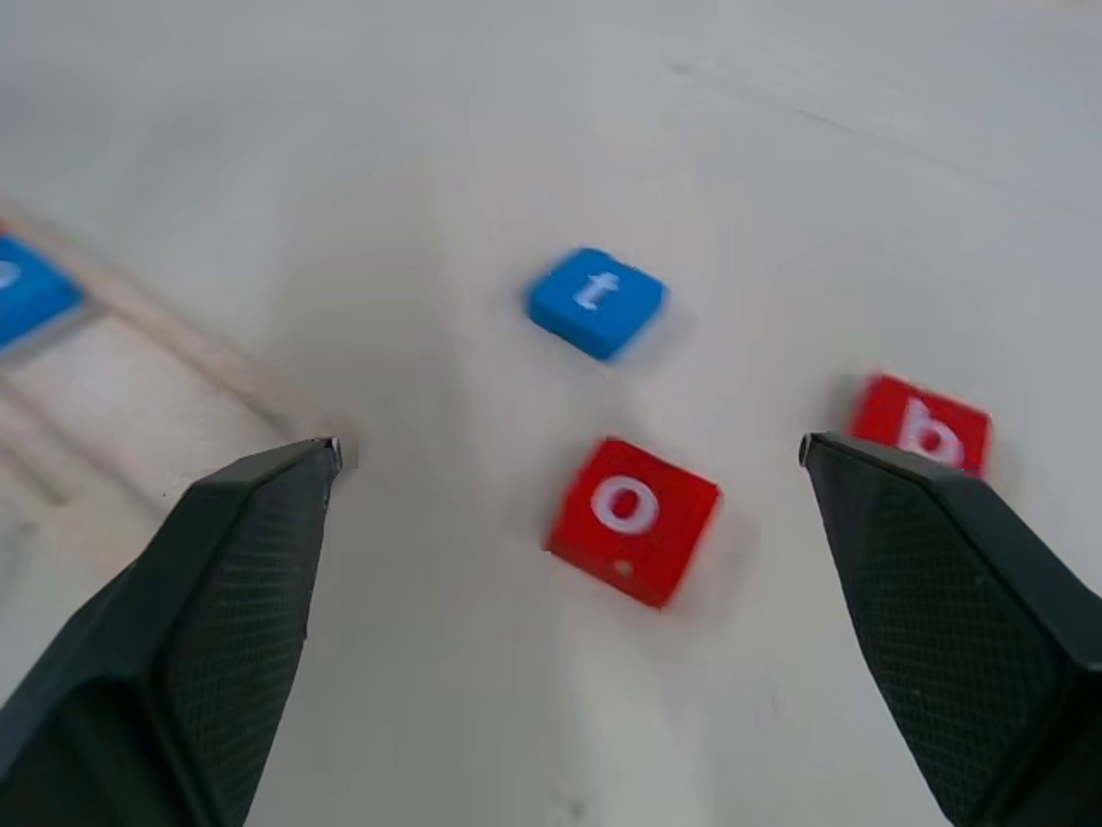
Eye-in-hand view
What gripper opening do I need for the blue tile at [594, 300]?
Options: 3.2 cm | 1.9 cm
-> 3.2 cm
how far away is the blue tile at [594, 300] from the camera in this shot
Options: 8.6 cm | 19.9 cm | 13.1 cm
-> 19.9 cm
